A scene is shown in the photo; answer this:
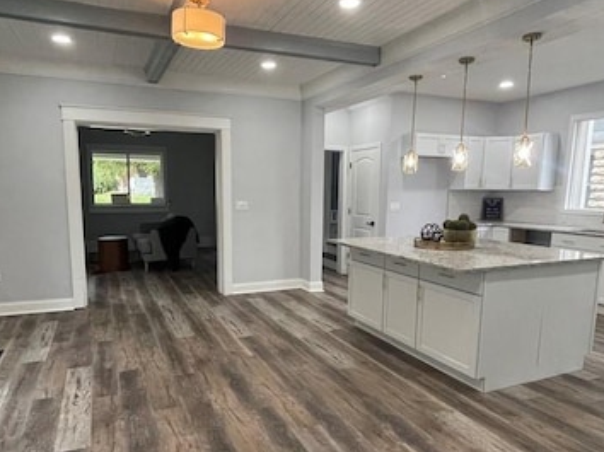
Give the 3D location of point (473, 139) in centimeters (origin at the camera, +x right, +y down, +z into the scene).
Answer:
(248, -123, 643)

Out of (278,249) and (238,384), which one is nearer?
(238,384)

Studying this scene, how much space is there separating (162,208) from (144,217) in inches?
17.5

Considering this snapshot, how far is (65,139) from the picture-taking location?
15.7ft

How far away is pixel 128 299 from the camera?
17.7 ft

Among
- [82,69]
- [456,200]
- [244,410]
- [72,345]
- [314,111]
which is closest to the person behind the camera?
[244,410]

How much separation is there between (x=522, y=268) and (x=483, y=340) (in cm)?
57

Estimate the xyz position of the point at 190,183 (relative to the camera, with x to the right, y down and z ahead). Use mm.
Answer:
(-2537, -921, 9854)

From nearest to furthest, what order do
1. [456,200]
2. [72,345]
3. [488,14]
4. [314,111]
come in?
1. [488,14]
2. [72,345]
3. [314,111]
4. [456,200]

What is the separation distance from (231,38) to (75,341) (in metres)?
3.04

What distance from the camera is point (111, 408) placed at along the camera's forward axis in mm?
2687

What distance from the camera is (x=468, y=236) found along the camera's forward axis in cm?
365

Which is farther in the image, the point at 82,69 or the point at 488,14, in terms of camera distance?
the point at 82,69

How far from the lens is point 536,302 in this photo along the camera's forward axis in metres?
3.10

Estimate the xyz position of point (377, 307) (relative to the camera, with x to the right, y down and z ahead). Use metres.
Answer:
(0.68, 0.76, 3.90)

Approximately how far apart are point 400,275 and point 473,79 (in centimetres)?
304

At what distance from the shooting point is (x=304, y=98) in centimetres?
586

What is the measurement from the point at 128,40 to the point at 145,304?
2.88 meters

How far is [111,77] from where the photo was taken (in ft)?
16.3

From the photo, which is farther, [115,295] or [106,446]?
[115,295]

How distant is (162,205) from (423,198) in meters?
5.77

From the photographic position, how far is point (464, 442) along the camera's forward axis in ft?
7.83

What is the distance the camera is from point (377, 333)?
13.0 feet
